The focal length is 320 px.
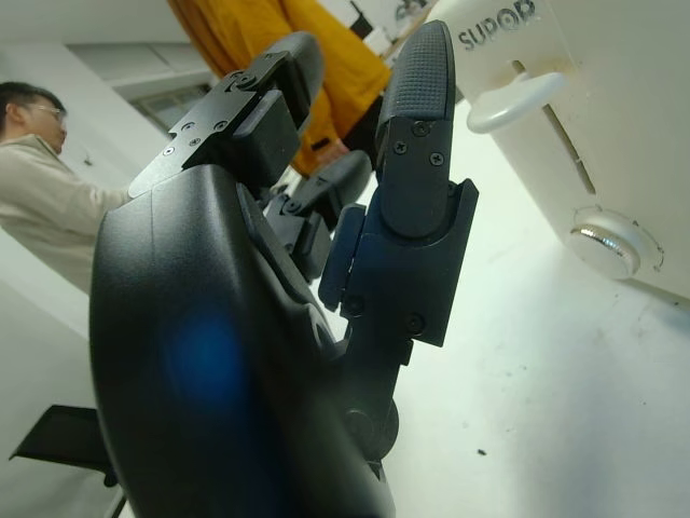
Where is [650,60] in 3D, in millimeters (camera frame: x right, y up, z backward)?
(90, 54, -88)

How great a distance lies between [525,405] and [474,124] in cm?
16.2

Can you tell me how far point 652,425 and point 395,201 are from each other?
173 millimetres

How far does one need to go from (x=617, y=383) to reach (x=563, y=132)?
13.1cm

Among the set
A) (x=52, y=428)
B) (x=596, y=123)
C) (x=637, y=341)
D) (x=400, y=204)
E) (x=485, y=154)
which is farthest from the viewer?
(x=52, y=428)

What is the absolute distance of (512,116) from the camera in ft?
0.388

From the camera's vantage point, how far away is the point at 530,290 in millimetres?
230

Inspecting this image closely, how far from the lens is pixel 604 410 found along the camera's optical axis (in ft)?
0.521

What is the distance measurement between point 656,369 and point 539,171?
0.113 meters

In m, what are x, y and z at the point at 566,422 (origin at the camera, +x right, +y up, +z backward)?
(0.122, -0.091, -0.168)

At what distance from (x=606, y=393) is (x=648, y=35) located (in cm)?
16.4

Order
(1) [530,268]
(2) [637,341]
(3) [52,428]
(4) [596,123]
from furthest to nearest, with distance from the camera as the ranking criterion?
1. (3) [52,428]
2. (1) [530,268]
3. (2) [637,341]
4. (4) [596,123]

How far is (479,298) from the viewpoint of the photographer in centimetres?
25.9

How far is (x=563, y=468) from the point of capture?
0.157 m

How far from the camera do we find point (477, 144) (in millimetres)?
432

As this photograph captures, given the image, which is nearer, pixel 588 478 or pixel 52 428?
pixel 588 478

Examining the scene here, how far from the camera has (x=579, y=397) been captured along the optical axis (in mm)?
170

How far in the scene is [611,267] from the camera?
15.9 centimetres

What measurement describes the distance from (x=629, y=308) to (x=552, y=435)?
8.4cm

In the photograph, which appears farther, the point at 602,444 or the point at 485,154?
the point at 485,154

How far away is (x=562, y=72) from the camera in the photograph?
0.369ft

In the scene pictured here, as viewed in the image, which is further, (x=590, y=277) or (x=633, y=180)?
(x=590, y=277)

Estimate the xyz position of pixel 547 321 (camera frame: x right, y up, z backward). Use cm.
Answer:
(13.7, -4.6, -20.8)
